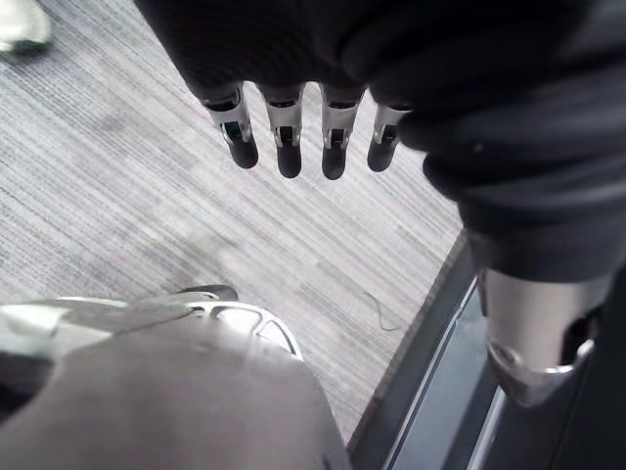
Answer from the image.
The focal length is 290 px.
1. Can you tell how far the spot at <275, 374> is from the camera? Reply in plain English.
The camera is separated from the spot at <275, 374> by 0.167 meters.
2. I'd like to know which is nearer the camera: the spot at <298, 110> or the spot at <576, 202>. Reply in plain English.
The nearer to the camera, of the spot at <298, 110> and the spot at <576, 202>, is the spot at <576, 202>.
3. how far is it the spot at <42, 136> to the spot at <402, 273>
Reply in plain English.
Straight-line distance, the spot at <42, 136> to the spot at <402, 273>: 0.713 meters.
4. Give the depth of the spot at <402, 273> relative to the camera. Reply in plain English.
In camera coordinates, the spot at <402, 273> has a depth of 0.655 meters.
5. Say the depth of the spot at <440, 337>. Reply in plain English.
The range from the camera to the spot at <440, 337> is 0.538 meters.
